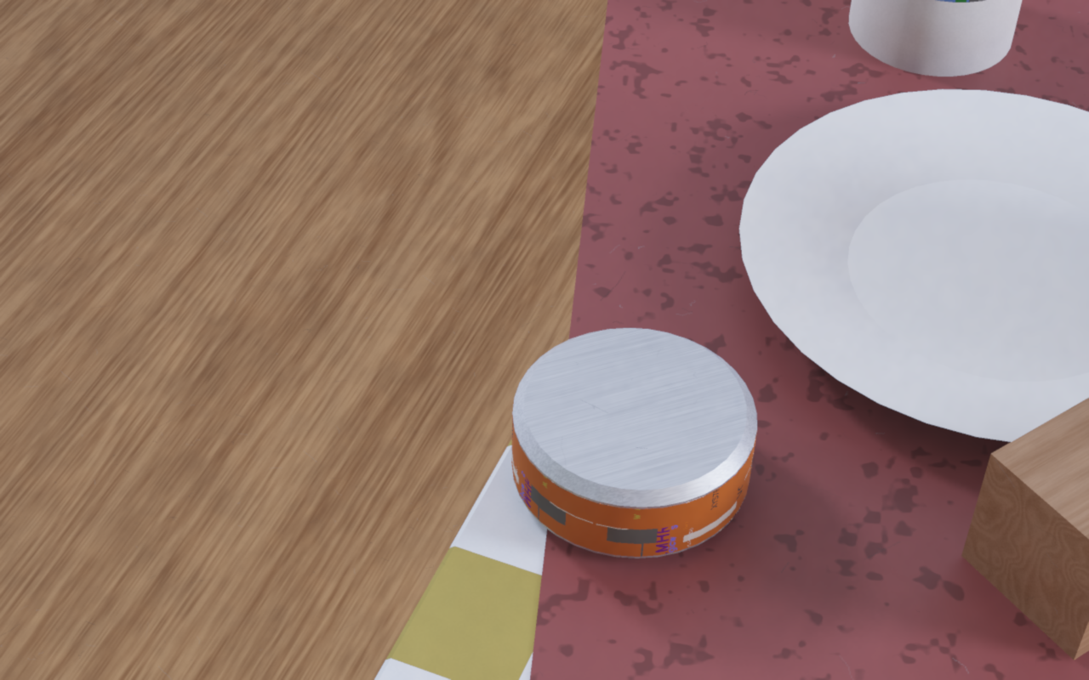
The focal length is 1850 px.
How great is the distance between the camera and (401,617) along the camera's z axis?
1666 mm

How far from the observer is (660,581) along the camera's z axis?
630mm

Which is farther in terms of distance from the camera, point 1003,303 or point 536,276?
point 536,276

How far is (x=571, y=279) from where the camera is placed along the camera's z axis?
1.991m

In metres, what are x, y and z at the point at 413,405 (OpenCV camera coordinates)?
(-0.131, 0.065, 1.853)

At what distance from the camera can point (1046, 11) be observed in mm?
878

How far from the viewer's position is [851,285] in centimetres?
73.2

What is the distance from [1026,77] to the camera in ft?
2.758

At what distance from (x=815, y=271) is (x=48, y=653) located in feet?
3.588

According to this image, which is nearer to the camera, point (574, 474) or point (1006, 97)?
point (574, 474)

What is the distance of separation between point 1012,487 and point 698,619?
11.2cm

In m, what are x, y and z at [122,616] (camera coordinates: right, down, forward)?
(-0.378, 0.248, 1.660)

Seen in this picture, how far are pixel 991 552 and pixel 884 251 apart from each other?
163 mm

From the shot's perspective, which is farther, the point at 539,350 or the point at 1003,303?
the point at 539,350

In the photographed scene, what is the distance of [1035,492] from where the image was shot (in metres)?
0.593

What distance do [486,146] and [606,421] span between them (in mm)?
1537

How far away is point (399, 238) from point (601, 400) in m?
1.407

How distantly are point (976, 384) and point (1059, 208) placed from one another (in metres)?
0.118

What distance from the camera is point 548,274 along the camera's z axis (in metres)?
1.995

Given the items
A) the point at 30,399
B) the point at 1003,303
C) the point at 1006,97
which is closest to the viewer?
the point at 1003,303

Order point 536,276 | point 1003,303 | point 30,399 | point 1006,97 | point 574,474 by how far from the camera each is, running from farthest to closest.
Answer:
point 536,276 > point 30,399 > point 1006,97 > point 1003,303 > point 574,474

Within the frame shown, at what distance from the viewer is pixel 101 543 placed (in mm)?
1718

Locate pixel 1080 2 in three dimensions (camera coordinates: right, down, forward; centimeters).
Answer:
(25.6, -16.2, 88.5)
